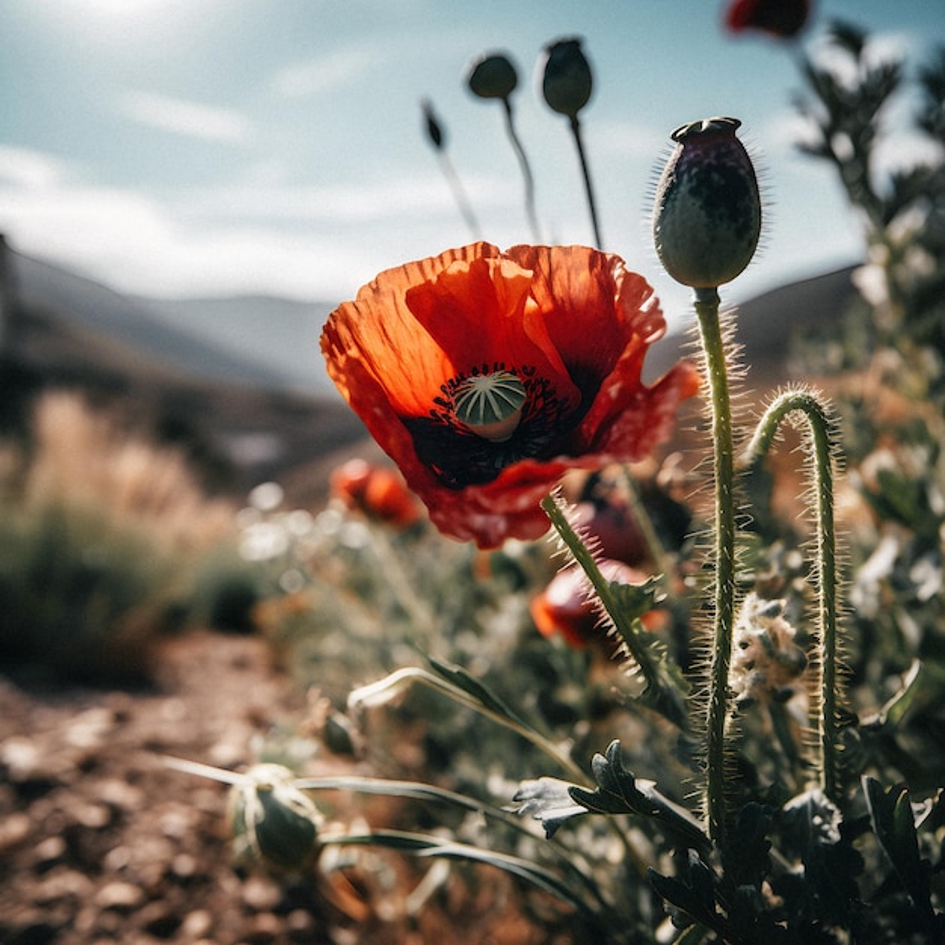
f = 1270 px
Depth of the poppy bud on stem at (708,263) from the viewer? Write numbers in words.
nine inches
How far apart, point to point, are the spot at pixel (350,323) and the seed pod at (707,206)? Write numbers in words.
three inches
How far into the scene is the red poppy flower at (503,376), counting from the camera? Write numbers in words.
eleven inches
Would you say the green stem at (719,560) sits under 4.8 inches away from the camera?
no
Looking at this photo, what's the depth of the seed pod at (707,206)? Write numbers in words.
nine inches
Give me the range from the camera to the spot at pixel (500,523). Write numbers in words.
nine inches
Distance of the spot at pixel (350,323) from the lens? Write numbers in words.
eleven inches
